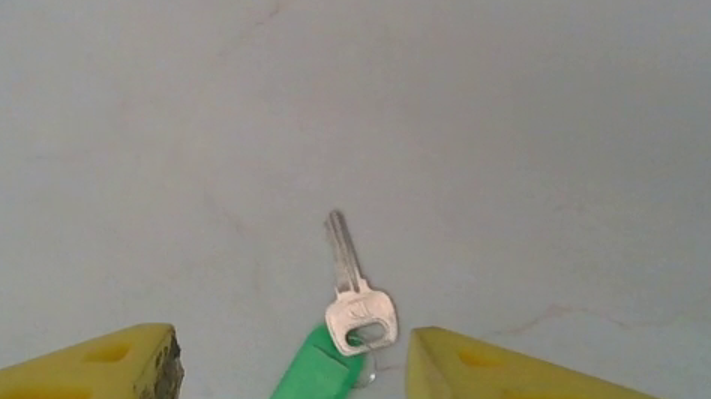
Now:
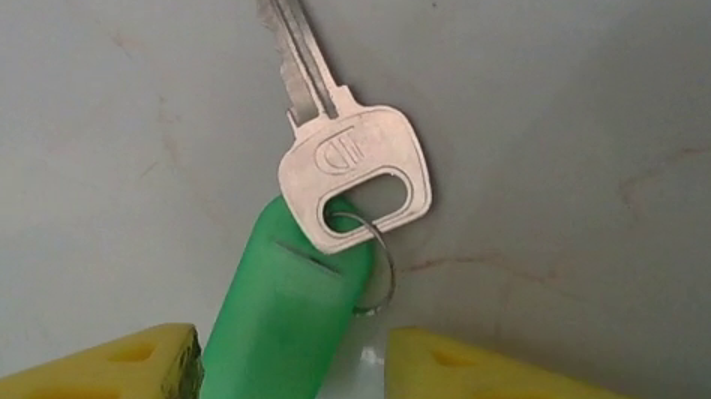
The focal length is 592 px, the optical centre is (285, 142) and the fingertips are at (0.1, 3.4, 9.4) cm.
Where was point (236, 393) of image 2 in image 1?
out of view
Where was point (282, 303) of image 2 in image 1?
[317, 378]
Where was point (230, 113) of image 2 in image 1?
[301, 279]
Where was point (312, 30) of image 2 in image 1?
[353, 250]
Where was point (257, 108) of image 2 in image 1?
[317, 279]
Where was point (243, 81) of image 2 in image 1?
[312, 265]
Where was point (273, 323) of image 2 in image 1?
[314, 386]
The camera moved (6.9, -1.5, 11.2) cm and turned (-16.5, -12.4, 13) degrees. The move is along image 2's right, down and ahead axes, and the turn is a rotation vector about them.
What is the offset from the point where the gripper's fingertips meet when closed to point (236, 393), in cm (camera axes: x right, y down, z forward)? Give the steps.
Same point in image 1: out of view, so can't triangulate
Estimated depth ≈ 10.1 cm
Right of the camera = (x − centre x) × depth ÷ focal length = (236 − 285) × 10.1 ÷ 592 = -0.8 cm
Down from the camera = (y − centre y) × depth ÷ focal length = (393 − 142) × 10.1 ÷ 592 = 4.3 cm
From the fingertips = (right, down, depth) − fingertips = (-0.8, 4.3, 10.1) − (0.1, 3.4, 9.4) = (-0.9, 0.9, 0.7) cm
Between the fingers? maybe
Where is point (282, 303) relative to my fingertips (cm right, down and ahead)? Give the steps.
Same point in image 1: (317, 378)
Lens distortion: small
Without the rotation = (317, 378) rotated by (16.5, 12.4, -13) degrees = (475, 176)
Shift in x = 475 − 282 = 193 px
Pixels from centre = 475 − 285 = 190 px
Depth = (focal length × move right − pixels from centre × move ahead) ÷ shift = (592 × 6.9 − 190 × 11.2) ÷ 193 = (4084.8 − 2128) ÷ 193 = 1956.8 ÷ 193 = 10.1 cm
Right of the camera = (x − centre x) × depth ÷ focal length = (282 − 285) × 10.1 ÷ 592 = -0.1 cm
Down from the camera = (y − centre y) × depth ÷ focal length = (303 − 142) × 10.1 ÷ 592 = 2.7 cm
From the fingertips = (right, down, depth) − fingertips = (-0.1, 2.7, 10.1) − (0.1, 3.4, 9.4) = (-0.2, -0.7, 0.7) cm
Between the fingers? maybe
